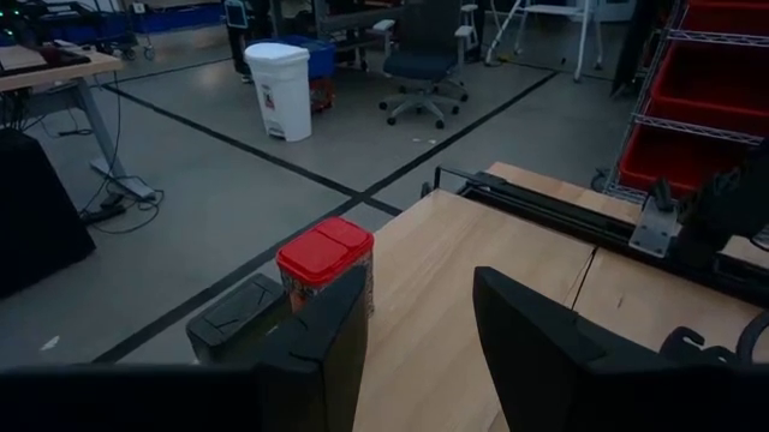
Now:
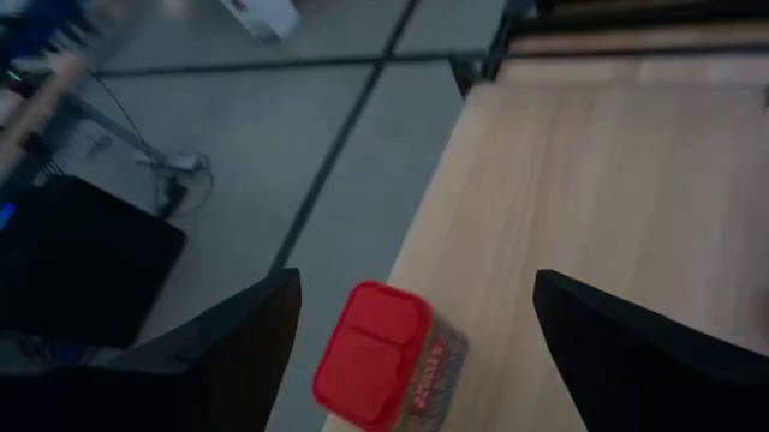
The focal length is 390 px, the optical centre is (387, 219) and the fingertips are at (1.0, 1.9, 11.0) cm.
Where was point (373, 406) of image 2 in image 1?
[319, 266]
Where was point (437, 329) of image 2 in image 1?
[370, 265]
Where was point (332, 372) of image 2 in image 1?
[297, 247]
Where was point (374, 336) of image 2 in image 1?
[332, 239]
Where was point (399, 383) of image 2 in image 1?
[341, 262]
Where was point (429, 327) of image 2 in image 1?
[369, 249]
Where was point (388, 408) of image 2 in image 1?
[328, 271]
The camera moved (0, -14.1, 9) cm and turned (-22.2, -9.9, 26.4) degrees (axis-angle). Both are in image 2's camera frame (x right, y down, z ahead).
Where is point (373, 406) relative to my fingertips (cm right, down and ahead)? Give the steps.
Same point in image 1: (319, 266)
Lens distortion: small
Corrected for the turn = (319, 266) rotated by (22.2, 9.9, -26.4) degrees = (378, 128)
Disparity in y = 128 − 406 = -278 px
Pixels from centre = 128 − 219 = -91 px
Depth = (focal length × move down − pixels from centre × move ahead) / disparity = (390 × (-14.1) − (-91) × 9) / (-278) = (-5499 − (-819)) / (-278) = -4680 / (-278) = 16.8 cm
Right of the camera = (x − centre x) × depth / focal length = (373 − 387) × 16.8 / 390 = -0.6 cm
Down from the camera = (y − centre y) × depth / focal length = (406 − 219) × 16.8 / 390 = 8.1 cm
Offset = (right, down, depth) − fingertips = (-0.6, 8.1, 16.8) − (1.0, 1.9, 11.0) = (-1.6, 6.2, 5.8) cm
Would the fingertips close on that exact spot? no
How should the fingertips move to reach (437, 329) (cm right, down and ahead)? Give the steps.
Same point in image 1: (370, 265)
Lens distortion: small
Corrected for the turn = (370, 265) rotated by (22.2, 9.9, -26.4) degrees = (424, 103)
Disparity in y = 103 − 329 = -226 px
Pixels from centre = 103 − 219 = -116 px
Depth = (focal length × move down − pixels from centre × move ahead) / disparity = (390 × (-14.1) − (-116) × 9) / (-226) = (-5499 − (-1044)) / (-226) = -4455 / (-226) = 19.7 cm
Right of the camera = (x − centre x) × depth / focal length = (437 − 387) × 19.7 / 390 = 2.5 cm
Down from the camera = (y − centre y) × depth / focal length = (329 − 219) × 19.7 / 390 = 5.6 cm
Offset = (right, down, depth) − fingertips = (2.5, 5.6, 19.7) − (1.0, 1.9, 11.0) = (1.5, 3.7, 8.7) cm
Would the fingertips close on that exact spot? no
